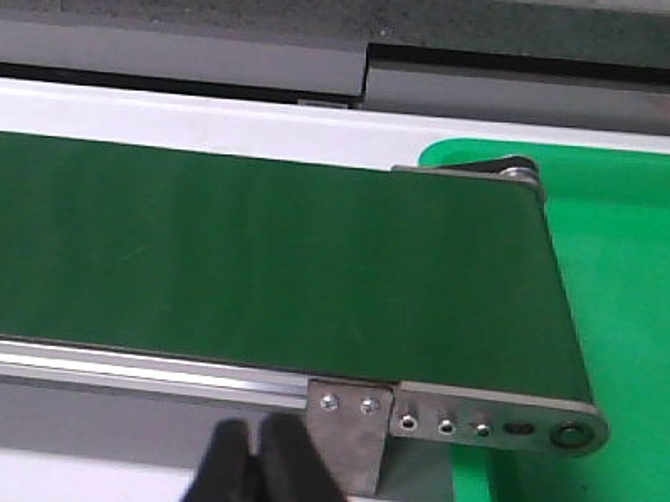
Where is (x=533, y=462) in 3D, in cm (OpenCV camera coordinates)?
(9.0, 9.7, 38.9)

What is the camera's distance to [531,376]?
33.6cm

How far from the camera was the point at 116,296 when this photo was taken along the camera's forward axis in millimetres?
348

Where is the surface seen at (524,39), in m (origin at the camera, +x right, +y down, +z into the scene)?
(0.130, -0.146, 0.589)

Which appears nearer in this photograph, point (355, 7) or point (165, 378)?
point (165, 378)

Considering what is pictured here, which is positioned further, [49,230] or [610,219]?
[610,219]

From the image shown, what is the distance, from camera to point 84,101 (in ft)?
1.99

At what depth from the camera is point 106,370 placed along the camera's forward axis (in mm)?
328

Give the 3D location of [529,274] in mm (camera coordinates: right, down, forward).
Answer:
(88, 11, 388)

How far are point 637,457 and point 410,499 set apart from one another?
0.361 ft

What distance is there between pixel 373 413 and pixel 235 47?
360 mm

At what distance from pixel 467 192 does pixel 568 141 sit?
0.22 meters

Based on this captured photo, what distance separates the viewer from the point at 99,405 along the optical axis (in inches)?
15.28

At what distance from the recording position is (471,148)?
54.4 centimetres

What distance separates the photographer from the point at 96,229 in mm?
381

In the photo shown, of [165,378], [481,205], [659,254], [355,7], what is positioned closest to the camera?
[165,378]

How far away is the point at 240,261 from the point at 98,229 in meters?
0.07

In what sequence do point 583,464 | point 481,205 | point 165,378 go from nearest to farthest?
point 165,378
point 583,464
point 481,205

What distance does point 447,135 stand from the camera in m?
0.62

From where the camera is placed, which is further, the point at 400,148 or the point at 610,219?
the point at 400,148

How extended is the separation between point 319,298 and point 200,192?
3.73 inches

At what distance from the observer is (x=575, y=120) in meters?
0.65

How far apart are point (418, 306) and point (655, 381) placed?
0.15 m
